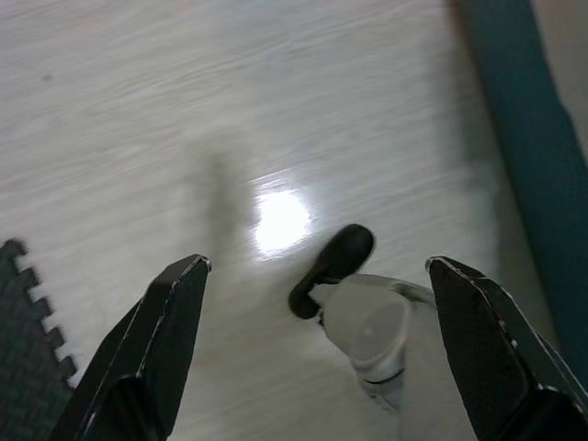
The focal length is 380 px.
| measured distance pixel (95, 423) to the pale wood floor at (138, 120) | 61 cm |
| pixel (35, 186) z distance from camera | 61 cm |
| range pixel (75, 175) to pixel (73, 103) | 12 cm |
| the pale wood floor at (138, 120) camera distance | 60 cm |
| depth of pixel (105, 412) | 6 cm |
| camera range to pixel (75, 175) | 61 cm |
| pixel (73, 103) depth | 61 cm |
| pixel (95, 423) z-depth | 6 cm |
